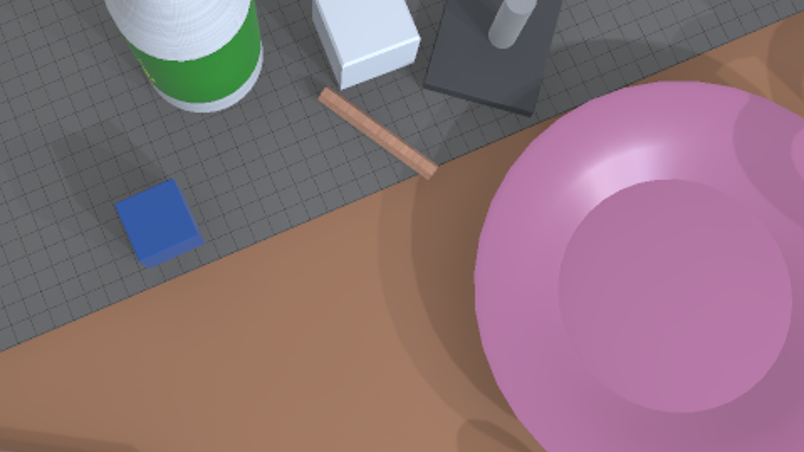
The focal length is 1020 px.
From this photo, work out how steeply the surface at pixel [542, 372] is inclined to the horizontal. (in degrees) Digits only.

29

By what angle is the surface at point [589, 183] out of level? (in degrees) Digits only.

26

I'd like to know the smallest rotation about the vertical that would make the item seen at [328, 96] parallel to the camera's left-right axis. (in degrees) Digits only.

36

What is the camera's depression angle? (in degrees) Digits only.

81

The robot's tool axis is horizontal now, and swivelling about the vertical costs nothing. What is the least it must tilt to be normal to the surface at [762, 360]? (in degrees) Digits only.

89

